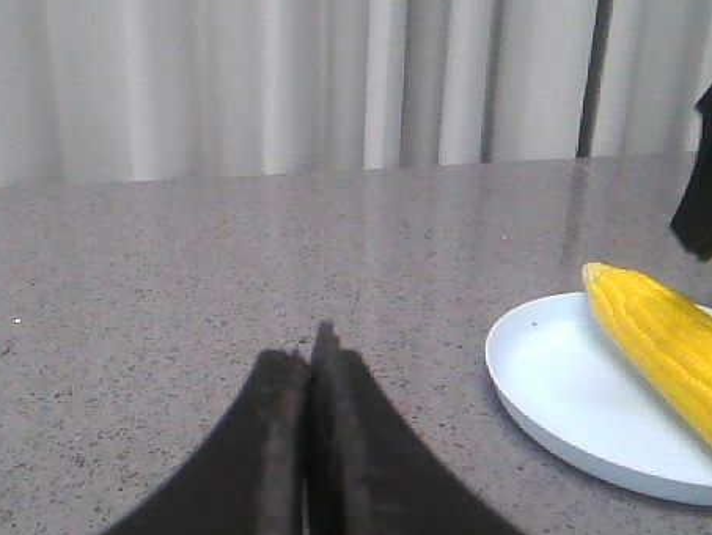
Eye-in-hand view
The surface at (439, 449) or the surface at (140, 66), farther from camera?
the surface at (140, 66)
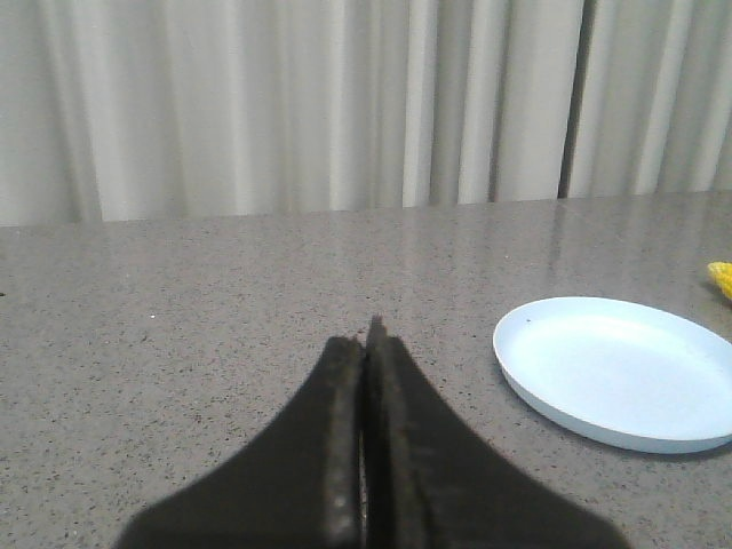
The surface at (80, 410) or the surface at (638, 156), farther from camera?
the surface at (638, 156)
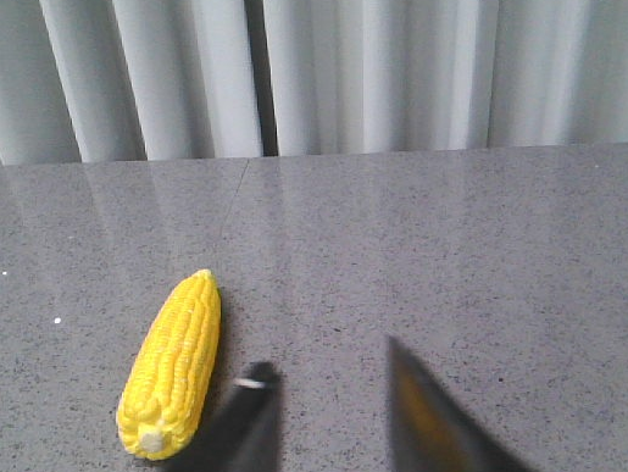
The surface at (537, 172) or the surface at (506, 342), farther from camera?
the surface at (537, 172)
